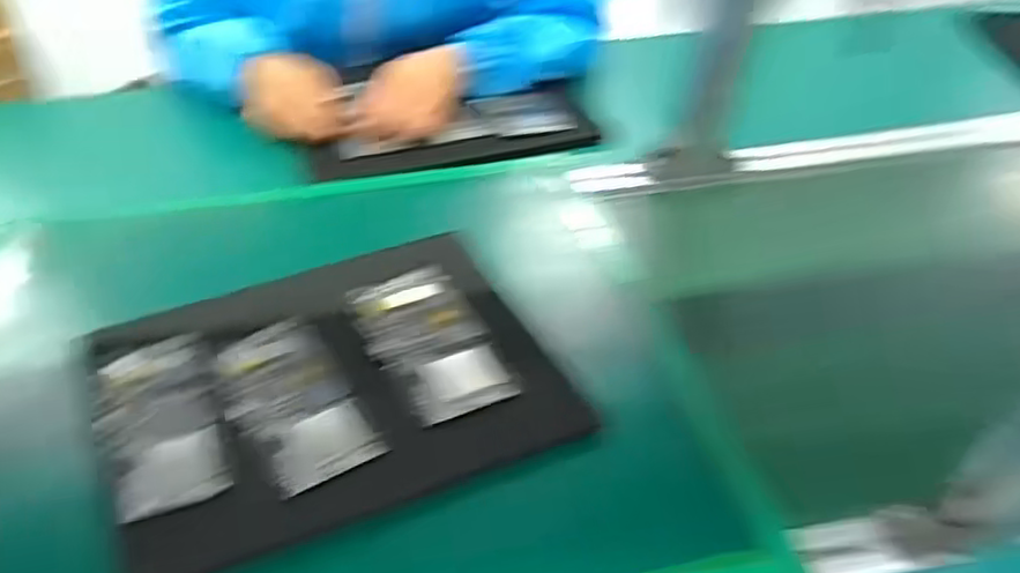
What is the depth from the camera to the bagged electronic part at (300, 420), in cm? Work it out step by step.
Opposite edges: (246, 333), (336, 479)
Real size parallel to the image plane ≈ 13.1 cm
Apparent size = √((336 - 246)² + (479 - 333)²) = 172 px
Focal length ≈ 780 px
Distance from the camera = focal length × real size / apparent size = 780 × 13.1 / 172 = 59.4 cm
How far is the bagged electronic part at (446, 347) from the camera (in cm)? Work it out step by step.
Opposite edges: (388, 279), (472, 415)
Real size parallel to the image plane ≈ 12.9 cm
Apparent size = √((472 - 388)² + (415 - 279)²) = 160 px
Distance from the camera = focal length × real size / apparent size = 780 × 12.9 / 160 = 62.9 cm
